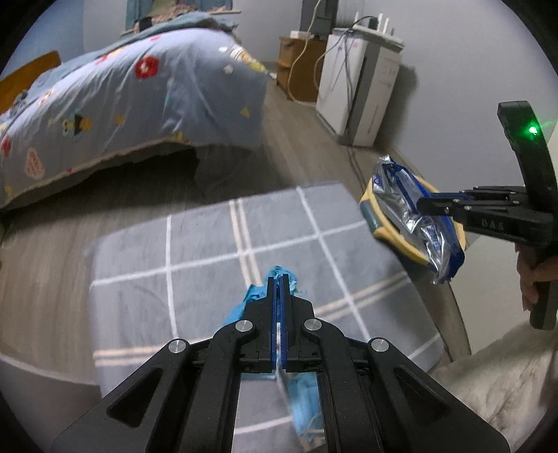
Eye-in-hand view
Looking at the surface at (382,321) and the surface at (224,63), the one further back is the surface at (224,63).
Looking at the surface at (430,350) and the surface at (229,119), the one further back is the surface at (229,119).
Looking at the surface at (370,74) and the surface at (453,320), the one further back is the surface at (370,74).
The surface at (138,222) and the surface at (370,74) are 110.0 cm apart.
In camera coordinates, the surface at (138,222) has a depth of 60.4 cm.
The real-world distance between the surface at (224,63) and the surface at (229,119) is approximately 17.1 cm.
